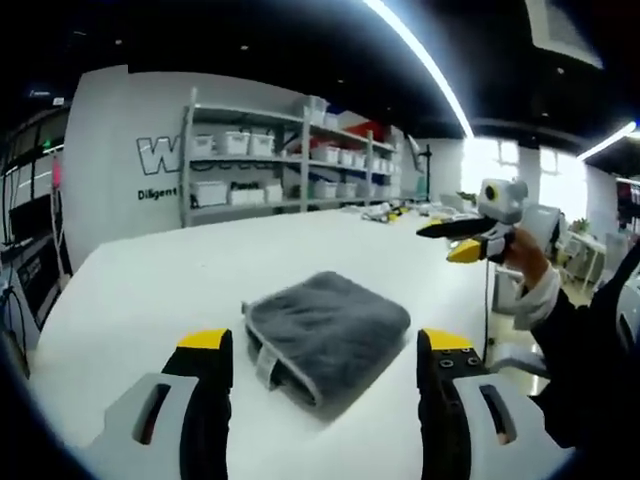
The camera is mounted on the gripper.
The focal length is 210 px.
depth to the grey folded towel at x=330, y=335 ... 0.2 m
camera depth of point x=243, y=131 ... 2.7 m
sensor-to-point x=323, y=118 distance ... 2.9 m
far object point x=313, y=393 vs point x=345, y=193 ... point x=345, y=193
